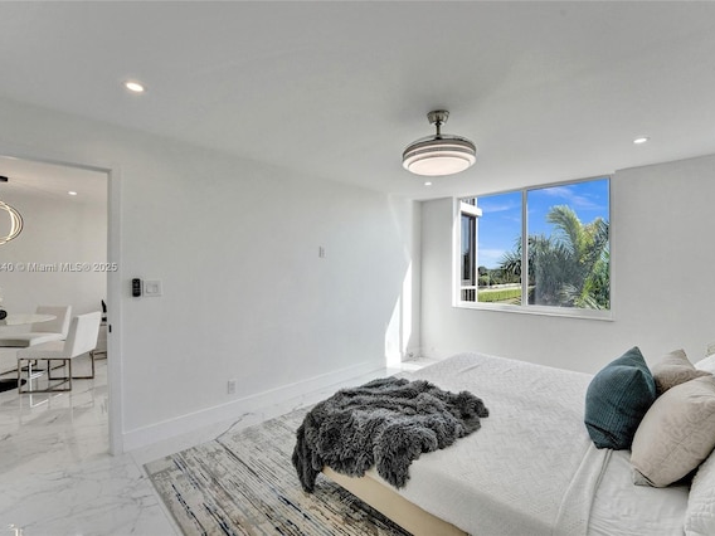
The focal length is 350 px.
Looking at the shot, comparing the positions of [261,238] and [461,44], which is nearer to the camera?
[461,44]

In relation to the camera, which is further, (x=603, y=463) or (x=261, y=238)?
(x=261, y=238)

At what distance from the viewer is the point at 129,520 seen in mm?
1932

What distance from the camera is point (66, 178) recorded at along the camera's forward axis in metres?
4.12

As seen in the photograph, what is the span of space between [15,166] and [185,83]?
3.11 meters

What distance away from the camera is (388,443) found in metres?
1.73

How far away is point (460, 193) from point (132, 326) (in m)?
4.15

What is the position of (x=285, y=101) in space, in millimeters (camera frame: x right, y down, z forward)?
(-462, -1065, 2222)

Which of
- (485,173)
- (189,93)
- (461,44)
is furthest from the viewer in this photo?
(485,173)

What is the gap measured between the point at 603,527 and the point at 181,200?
3304mm

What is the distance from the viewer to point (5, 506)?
6.66ft

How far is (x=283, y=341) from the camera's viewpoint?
372 centimetres

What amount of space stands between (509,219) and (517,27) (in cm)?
352

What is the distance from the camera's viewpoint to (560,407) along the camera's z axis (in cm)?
216

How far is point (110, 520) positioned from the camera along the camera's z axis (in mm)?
1934

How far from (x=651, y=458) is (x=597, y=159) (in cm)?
293

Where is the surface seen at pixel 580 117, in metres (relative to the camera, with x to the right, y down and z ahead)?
(1.58, -1.06, 2.45)

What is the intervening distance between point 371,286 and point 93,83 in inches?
135

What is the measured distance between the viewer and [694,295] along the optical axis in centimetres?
328

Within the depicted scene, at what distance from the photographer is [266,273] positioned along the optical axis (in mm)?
3574

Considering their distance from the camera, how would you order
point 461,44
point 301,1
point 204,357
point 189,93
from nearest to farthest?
point 301,1, point 461,44, point 189,93, point 204,357

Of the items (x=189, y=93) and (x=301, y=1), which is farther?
(x=189, y=93)

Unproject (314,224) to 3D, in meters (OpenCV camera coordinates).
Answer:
(-0.50, -0.50, 3.98)
